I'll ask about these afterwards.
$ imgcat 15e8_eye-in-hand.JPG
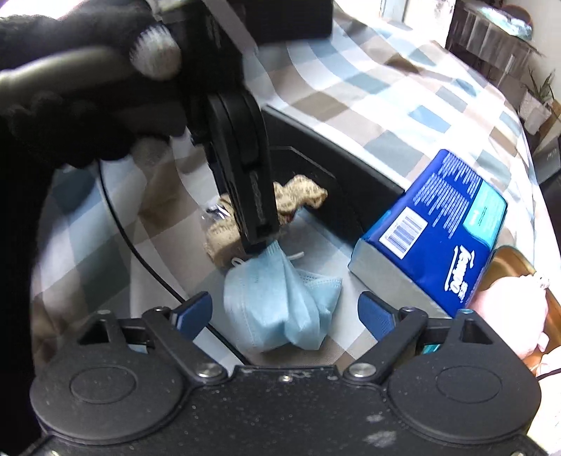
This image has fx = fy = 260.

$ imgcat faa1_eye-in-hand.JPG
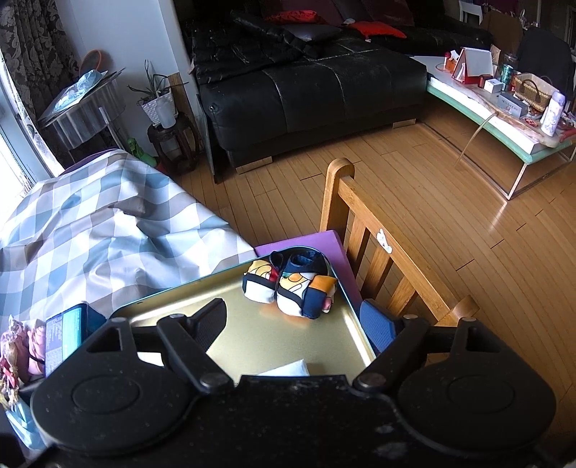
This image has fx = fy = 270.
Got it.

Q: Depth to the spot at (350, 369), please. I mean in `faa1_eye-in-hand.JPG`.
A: roughly 9.6 inches
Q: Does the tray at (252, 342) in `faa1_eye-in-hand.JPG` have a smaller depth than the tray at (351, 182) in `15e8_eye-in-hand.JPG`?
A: no
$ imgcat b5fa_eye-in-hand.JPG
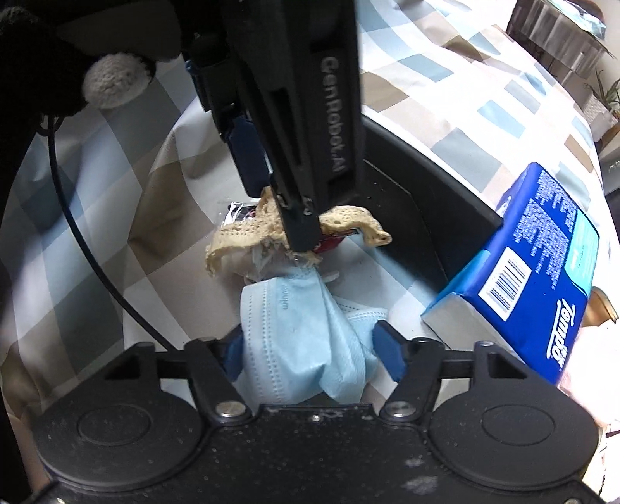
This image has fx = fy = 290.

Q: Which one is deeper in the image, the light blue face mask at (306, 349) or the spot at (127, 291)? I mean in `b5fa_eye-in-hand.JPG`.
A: the spot at (127, 291)
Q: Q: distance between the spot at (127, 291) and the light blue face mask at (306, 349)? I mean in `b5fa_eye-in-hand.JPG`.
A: roughly 5.2 inches
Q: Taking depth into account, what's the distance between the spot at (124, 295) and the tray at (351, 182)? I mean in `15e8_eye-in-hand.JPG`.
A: roughly 9.1 inches
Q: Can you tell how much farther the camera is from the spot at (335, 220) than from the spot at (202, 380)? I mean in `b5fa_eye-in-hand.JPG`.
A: roughly 3.3 inches
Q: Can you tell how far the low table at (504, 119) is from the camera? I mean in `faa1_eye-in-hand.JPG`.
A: roughly 28.1 inches
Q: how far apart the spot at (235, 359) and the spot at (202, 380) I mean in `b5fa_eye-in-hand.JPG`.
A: roughly 1.6 inches
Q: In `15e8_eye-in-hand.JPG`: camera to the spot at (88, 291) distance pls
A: roughly 8.0 inches
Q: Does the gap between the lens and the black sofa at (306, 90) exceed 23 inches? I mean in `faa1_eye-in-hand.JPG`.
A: yes
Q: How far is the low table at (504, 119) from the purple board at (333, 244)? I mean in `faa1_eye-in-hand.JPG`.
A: roughly 37.4 inches
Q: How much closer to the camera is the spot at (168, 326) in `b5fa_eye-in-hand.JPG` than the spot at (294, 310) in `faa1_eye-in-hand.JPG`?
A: 3.9 inches
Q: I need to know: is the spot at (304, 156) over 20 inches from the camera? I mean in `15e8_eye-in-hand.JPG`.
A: no
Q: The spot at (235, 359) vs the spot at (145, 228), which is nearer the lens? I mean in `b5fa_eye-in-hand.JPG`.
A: the spot at (235, 359)
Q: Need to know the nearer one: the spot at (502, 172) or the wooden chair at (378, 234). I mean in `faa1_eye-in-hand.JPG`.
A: the wooden chair at (378, 234)
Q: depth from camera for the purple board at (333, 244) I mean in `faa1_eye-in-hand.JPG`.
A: roughly 13.6 inches
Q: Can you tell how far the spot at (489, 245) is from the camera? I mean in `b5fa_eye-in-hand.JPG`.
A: roughly 5.7 inches
